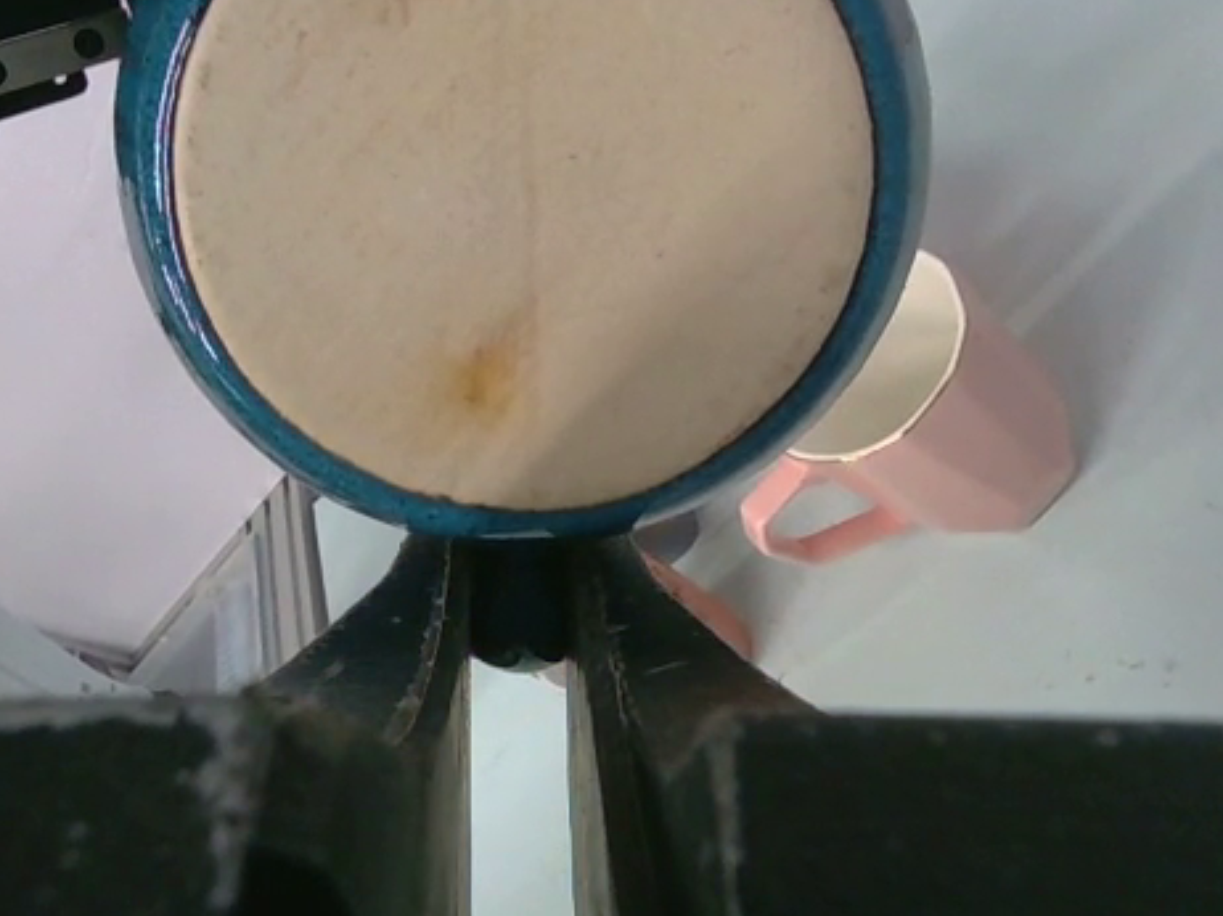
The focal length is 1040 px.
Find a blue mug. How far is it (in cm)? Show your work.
Pixel: (520, 149)
Edges: (117, 144), (927, 144)
Size in the image = 927 - 117 = 810 px
True size ≈ 7.5 cm
Depth = focal length × true size / size in the image = 1040 × 7.5 / 810 = 9.6 cm
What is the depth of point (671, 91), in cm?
9.3
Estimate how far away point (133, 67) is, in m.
0.09
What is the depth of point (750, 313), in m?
0.10
